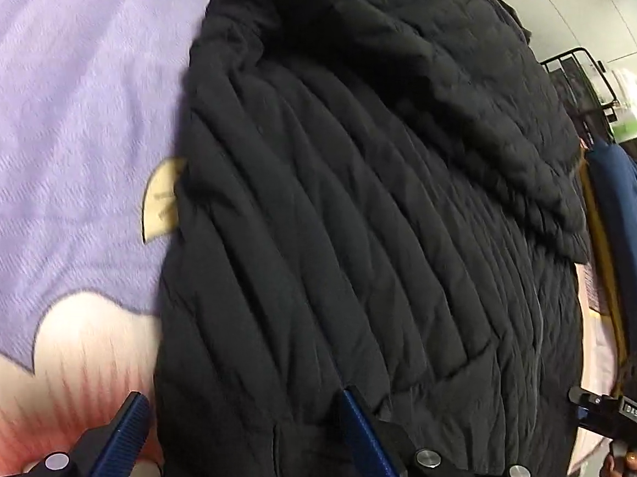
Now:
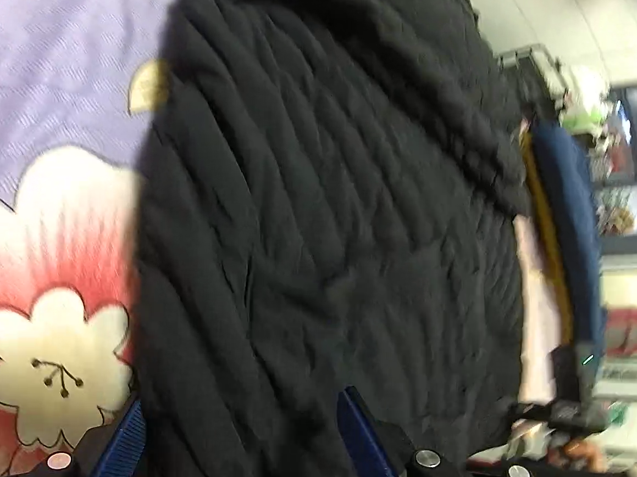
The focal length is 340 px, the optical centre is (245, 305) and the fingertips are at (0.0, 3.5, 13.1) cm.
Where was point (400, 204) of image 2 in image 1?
[458, 310]
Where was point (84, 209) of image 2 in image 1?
[106, 364]
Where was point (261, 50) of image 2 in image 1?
[293, 137]
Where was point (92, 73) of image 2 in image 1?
[96, 191]
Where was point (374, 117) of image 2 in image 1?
[432, 203]
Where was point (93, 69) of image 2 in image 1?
[96, 185]
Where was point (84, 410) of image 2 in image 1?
out of view
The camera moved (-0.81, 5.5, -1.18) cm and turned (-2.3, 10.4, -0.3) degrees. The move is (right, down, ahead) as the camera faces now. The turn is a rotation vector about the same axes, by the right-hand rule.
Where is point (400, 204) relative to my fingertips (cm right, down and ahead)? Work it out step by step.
Match in image 1: (458, 310)
Lens distortion: too large to triangulate
Depth by eye ≈ 16.6 cm
Right of the camera ≈ 8.5 cm
Down from the camera ≈ -5.5 cm
From the fingertips = (right, down, depth) - fingertips = (8.5, -5.5, 16.6) - (0.0, 3.5, 13.1) = (8.5, -9.0, 3.5) cm
Between the fingers? no
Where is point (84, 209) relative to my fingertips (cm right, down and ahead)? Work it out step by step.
Match in image 1: (106, 364)
Lens distortion: too large to triangulate
Depth by eye ≈ 11.4 cm
Right of the camera ≈ -6.1 cm
Down from the camera ≈ -3.6 cm
From the fingertips = (right, down, depth) - fingertips = (-6.1, -3.6, 11.4) - (0.0, 3.5, 13.1) = (-6.1, -7.1, -1.7) cm
Between the fingers? no
